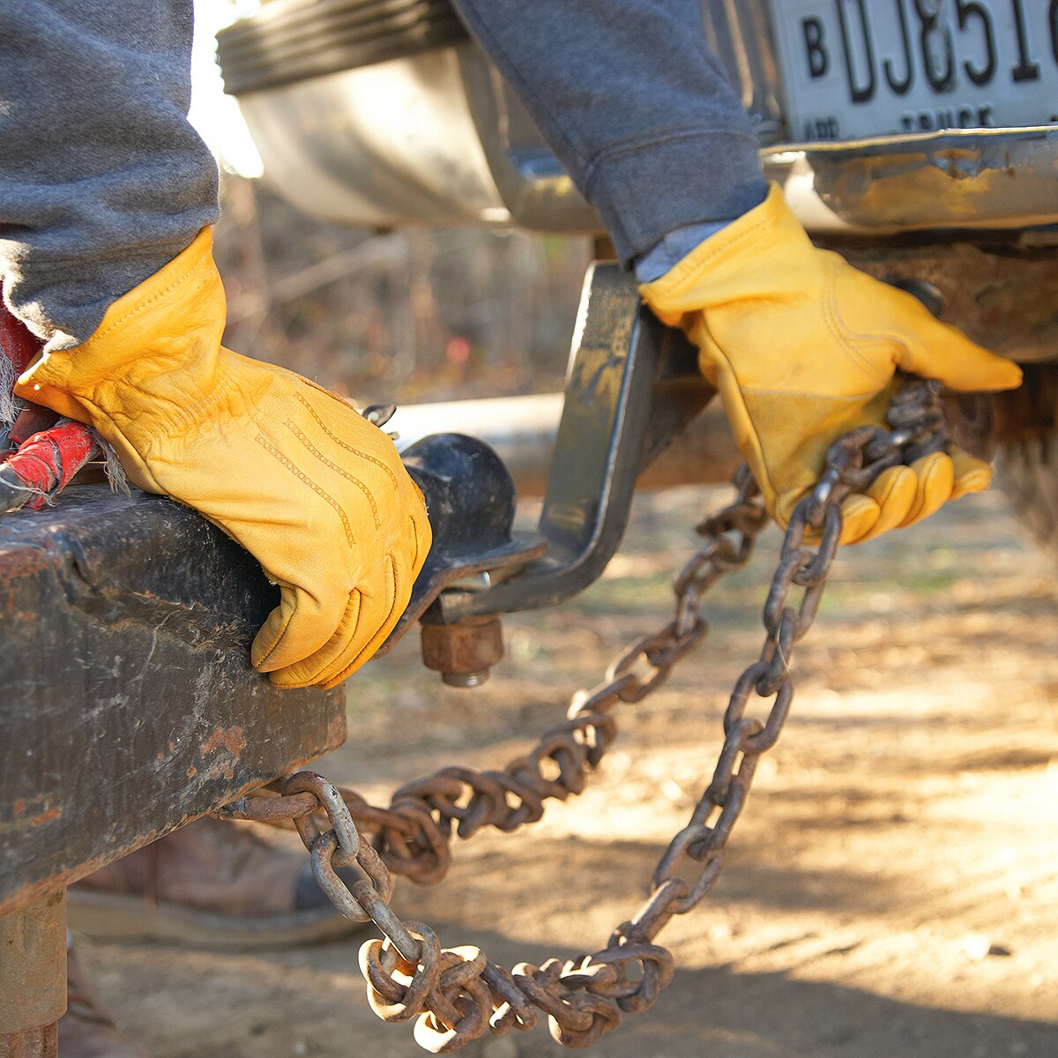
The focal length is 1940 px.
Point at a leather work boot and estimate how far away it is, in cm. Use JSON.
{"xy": [208, 893], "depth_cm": 171.7}
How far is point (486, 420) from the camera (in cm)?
179.4
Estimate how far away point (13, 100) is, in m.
1.004
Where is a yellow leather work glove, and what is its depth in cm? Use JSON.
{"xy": [250, 465], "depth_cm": 106.7}
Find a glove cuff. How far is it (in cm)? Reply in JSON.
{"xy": [136, 338], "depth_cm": 103.0}
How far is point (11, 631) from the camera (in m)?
0.957
